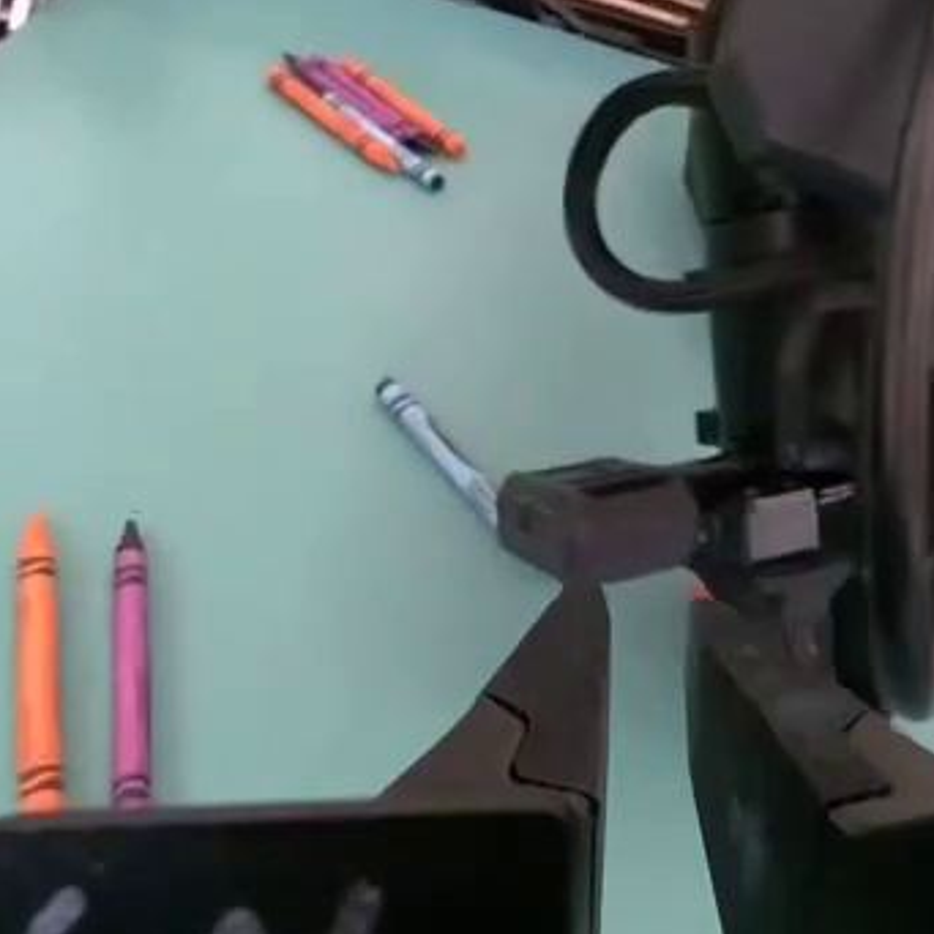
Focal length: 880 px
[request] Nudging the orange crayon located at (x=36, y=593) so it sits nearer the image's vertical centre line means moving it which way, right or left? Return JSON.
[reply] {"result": "right"}
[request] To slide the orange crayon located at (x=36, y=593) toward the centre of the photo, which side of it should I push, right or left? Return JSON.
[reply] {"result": "left"}
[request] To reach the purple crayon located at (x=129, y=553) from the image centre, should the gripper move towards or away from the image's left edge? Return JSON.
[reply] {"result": "towards"}
